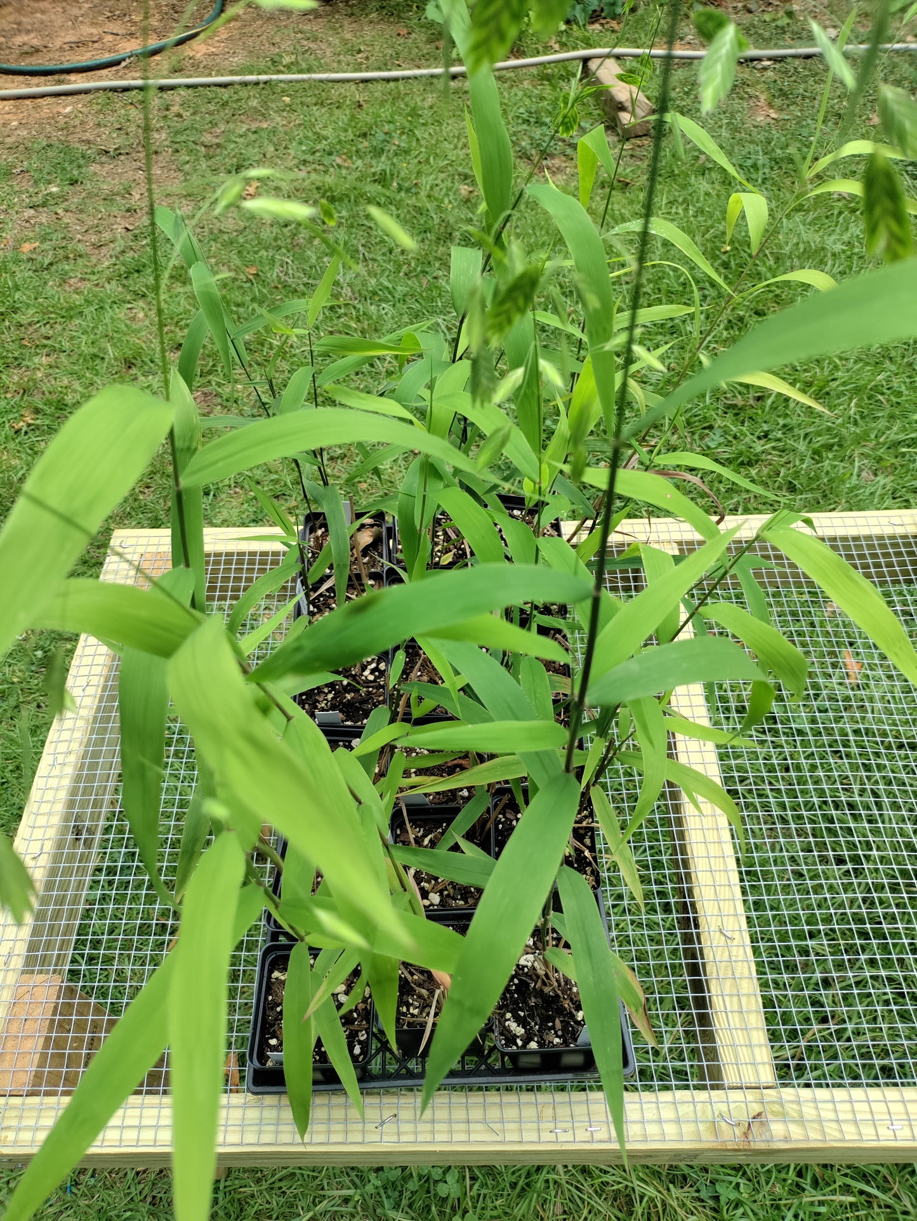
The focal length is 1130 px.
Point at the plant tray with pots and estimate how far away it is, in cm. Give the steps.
Position in the image: (418, 1039)
Edges: (253, 1032), (634, 1061)
Size in the image = √((634 − 253)² + (1061 − 1032)²) = 382 px
Actual size ≈ 29.6 cm
Distance = focal length × actual size / size in the image = 1130 × 29.6 / 382 = 87.6 cm
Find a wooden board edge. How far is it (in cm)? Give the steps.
Position in the image: (716, 917)
Edges: (660, 540), (741, 1086)
Size in the image = √((741 − 660)² + (1086 − 540)²) = 552 px
Actual size ≈ 48.8 cm
Distance = focal length × actual size / size in the image = 1130 × 48.8 / 552 = 99.9 cm
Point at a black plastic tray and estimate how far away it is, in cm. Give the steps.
Position in the image: (410, 1069)
Edges: (249, 1046), (634, 1069)
Size in the image = √((634 − 249)² + (1069 − 1046)²) = 386 px
Actual size ≈ 29.8 cm
Distance = focal length × actual size / size in the image = 1130 × 29.8 / 386 = 87.2 cm
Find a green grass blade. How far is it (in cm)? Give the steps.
Position in the image: (503, 922)
Edges: (422, 1103), (569, 775)
Size in the image = √((569 − 422)² + (1103 − 775)²) = 359 px
Actual size ≈ 18.7 cm
Distance = focal length × actual size / size in the image = 1130 × 18.7 / 359 = 58.9 cm
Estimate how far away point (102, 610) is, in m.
0.538
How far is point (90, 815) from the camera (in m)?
1.103
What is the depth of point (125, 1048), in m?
0.560
